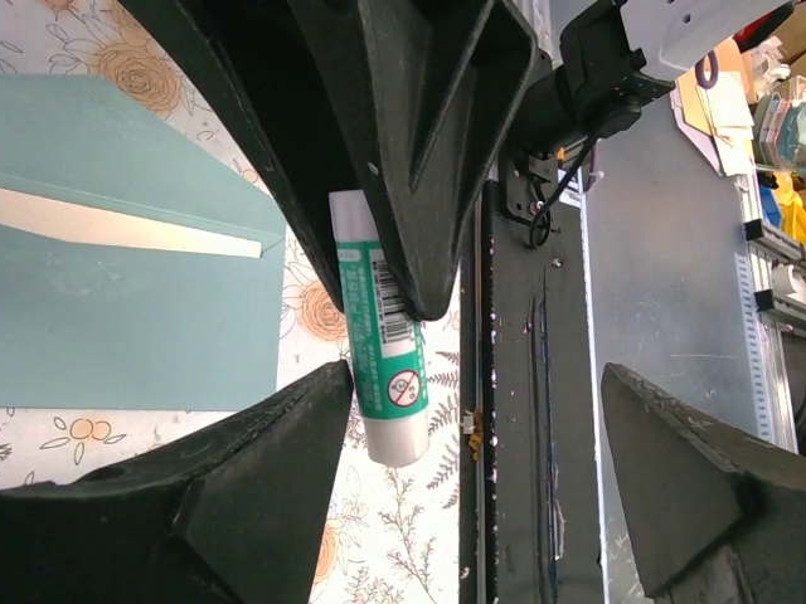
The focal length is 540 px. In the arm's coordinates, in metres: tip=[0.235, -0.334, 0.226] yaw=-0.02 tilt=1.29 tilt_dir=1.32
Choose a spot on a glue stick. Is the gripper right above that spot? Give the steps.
Glue stick: at (383, 332)
Going straight down, the gripper lands at: (244, 435)
Gap right in the picture ≈ -0.027 m (measured parallel to the ground, though from here the point appears right of the landing spot)
Gap up in the picture ≈ 0.008 m
Picture right, in the arm's axes = (cos(yaw), sin(yaw)) = (cos(-0.02), sin(-0.02)) = (1.000, -0.020)
Picture up, in the arm's axes = (-sin(yaw), cos(yaw)) = (0.020, 1.000)
Move = gap right * picture right + gap up * picture up = -0.027 * (1.000, -0.020) + 0.008 * (0.020, 1.000) = (-0.027, 0.009) m
New position = tip + move = (0.235, -0.334) + (-0.027, 0.009) = (0.208, -0.325) m
Length of the move = sqrt((-0.027)^2 + 0.009^2) = 0.028 m
Lined up (within 0.02 m)? 0.028 >= 0.02, so no
